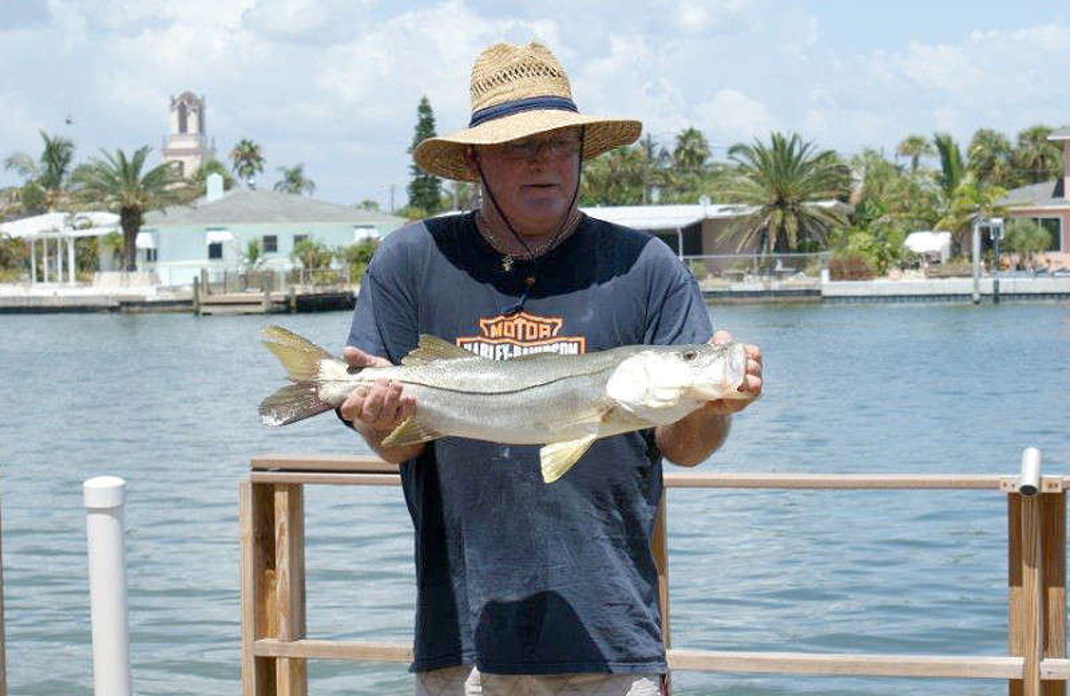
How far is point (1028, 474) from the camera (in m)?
4.348
